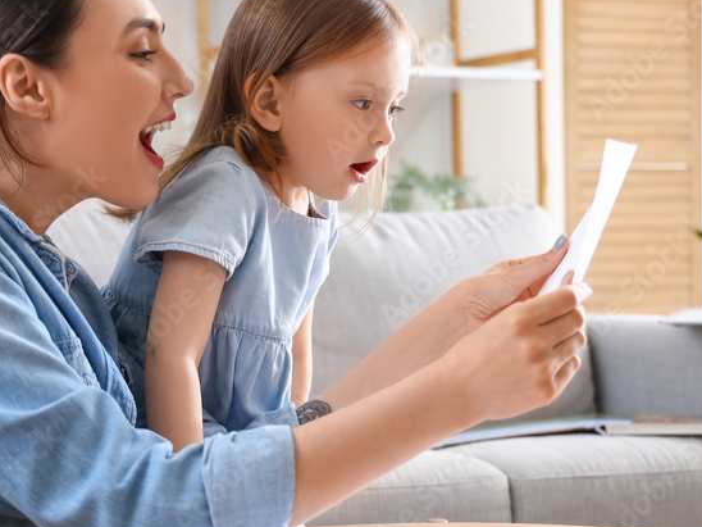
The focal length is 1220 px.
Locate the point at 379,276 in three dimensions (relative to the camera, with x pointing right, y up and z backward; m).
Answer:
(0.06, -0.03, -2.46)

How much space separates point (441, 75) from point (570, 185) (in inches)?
29.4

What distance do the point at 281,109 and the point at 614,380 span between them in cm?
145

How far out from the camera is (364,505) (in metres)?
1.86

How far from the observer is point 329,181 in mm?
1366

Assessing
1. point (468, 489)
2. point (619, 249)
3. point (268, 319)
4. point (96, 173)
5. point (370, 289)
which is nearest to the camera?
point (96, 173)

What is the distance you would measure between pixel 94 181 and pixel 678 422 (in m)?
1.52

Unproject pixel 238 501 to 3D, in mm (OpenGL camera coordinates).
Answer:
(-74, -157, -794)

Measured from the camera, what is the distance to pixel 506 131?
3841 mm

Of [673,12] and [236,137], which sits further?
[673,12]

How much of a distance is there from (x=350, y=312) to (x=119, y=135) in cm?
139

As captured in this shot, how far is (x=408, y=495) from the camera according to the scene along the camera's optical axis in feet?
6.19

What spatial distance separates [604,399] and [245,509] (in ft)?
6.43

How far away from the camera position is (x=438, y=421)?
82 centimetres

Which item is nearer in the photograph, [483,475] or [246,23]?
[246,23]

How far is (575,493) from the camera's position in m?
2.02

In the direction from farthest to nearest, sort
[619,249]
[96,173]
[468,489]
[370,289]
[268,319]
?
[619,249] > [370,289] > [468,489] > [268,319] > [96,173]

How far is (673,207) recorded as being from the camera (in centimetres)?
389

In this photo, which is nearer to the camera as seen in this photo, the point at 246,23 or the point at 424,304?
the point at 246,23

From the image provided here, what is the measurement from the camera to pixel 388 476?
1.91m

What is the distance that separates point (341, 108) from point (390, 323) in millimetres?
1120

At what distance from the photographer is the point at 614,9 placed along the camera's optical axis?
3.92 metres

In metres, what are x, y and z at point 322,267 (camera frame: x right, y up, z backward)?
(-0.03, 0.00, -1.45)
